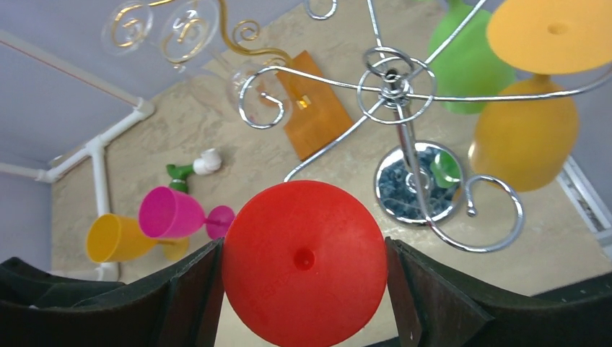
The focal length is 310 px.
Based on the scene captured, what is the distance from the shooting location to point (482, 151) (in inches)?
11.44

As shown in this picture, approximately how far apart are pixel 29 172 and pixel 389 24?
997mm

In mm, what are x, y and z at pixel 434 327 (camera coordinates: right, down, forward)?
(35, 42, 88)

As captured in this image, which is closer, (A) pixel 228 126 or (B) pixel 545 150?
(B) pixel 545 150

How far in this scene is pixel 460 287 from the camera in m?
0.083

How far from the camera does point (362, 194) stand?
553mm

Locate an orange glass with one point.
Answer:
(525, 137)

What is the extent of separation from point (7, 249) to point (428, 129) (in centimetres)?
102.5

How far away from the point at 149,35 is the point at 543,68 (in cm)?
35.4

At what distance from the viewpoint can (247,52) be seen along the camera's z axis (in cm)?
45.9

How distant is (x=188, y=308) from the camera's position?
95mm

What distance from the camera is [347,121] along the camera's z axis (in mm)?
575

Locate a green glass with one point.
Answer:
[469,61]

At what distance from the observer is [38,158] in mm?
915

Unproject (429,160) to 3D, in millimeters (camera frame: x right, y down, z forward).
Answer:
(188, -27, 501)

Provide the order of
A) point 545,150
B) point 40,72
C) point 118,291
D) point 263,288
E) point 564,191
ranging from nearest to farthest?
1. point 118,291
2. point 263,288
3. point 545,150
4. point 564,191
5. point 40,72

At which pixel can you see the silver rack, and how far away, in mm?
(393, 81), 214 mm

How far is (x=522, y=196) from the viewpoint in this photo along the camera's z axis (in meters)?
0.462

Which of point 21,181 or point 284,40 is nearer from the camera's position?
point 284,40
